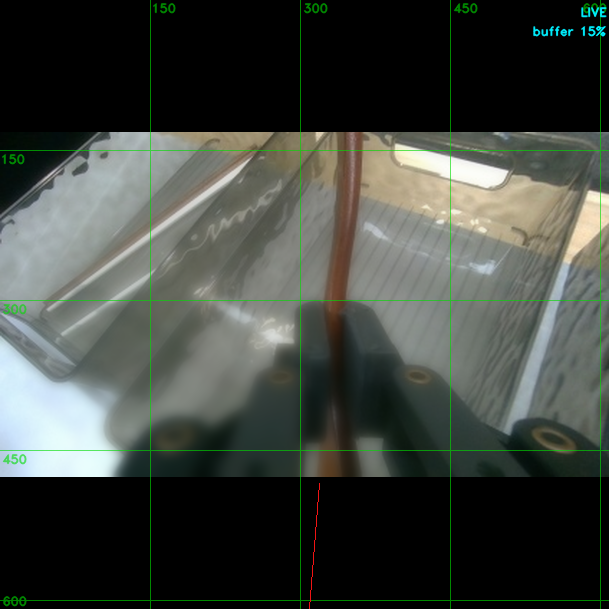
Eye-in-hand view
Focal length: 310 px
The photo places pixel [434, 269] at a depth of 237 millimetres.
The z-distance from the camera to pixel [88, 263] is 296 millimetres.
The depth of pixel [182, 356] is 176 millimetres.
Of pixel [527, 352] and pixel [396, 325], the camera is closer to pixel [527, 352].
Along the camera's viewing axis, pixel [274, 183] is 241 millimetres out.
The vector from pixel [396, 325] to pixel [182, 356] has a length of 143 millimetres.
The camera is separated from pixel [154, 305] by 189 millimetres.
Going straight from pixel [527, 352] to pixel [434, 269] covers 116 millimetres.
